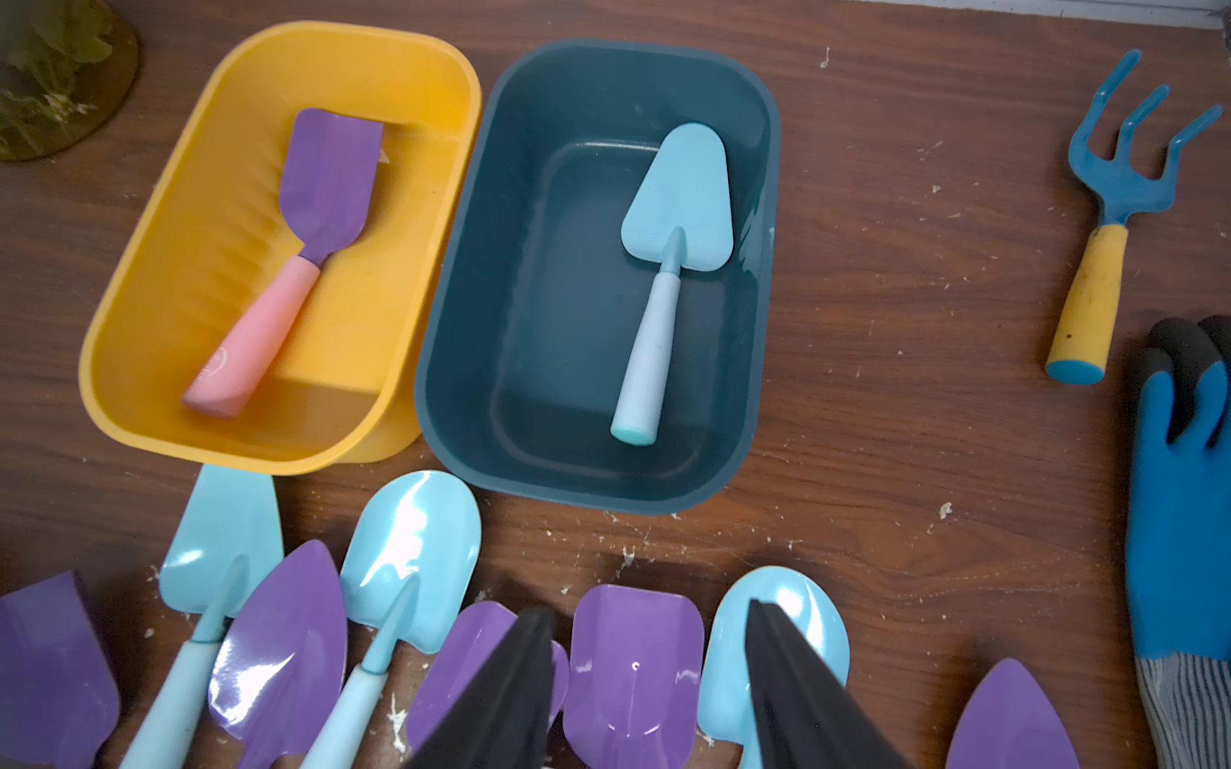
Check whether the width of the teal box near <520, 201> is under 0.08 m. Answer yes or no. no
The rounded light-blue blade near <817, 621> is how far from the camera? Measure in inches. 9.0 in
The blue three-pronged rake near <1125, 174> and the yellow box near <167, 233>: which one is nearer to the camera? the yellow box
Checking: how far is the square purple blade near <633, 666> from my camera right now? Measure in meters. 0.228 m
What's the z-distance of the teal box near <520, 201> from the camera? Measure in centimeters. 28.7 cm
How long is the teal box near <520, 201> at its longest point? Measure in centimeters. 25.1 cm
